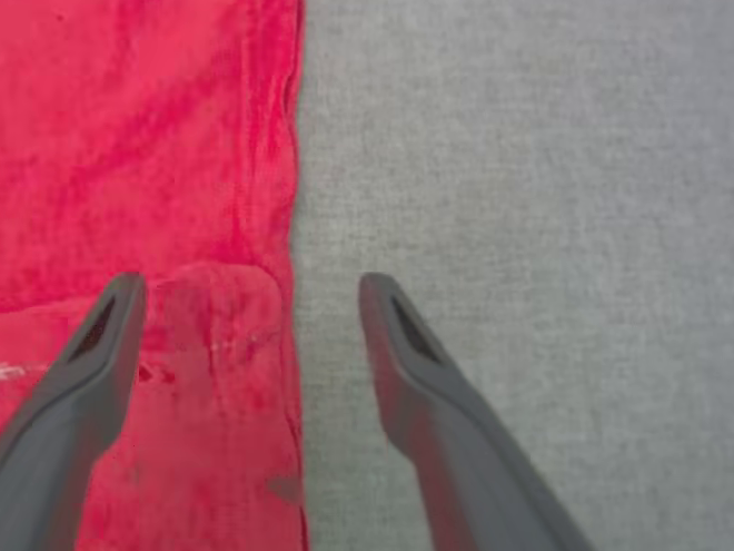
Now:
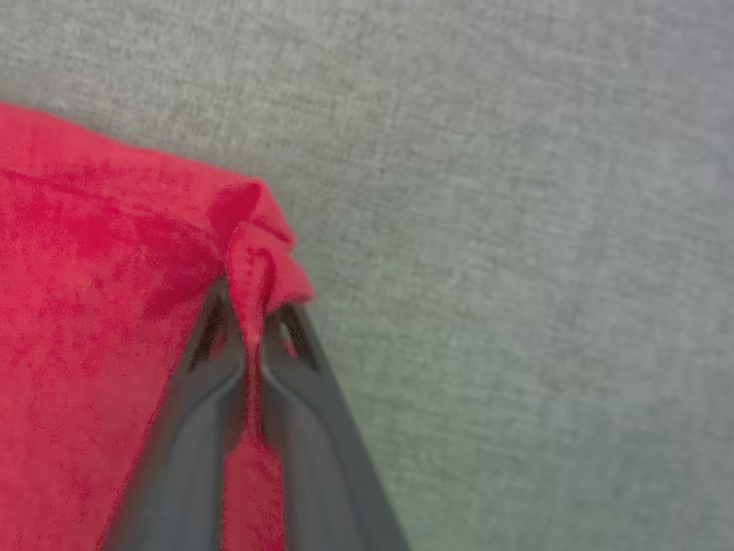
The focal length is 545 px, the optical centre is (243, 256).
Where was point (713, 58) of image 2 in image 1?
out of view
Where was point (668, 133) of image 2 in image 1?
out of view
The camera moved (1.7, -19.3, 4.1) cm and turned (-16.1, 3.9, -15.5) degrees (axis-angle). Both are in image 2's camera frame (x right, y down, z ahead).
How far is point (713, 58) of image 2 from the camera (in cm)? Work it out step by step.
Match in image 1: out of view, so can't triangulate
Estimated depth ≈ 11.7 cm
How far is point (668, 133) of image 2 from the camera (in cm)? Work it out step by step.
Match in image 1: out of view, so can't triangulate
Estimated depth ≈ 11.6 cm
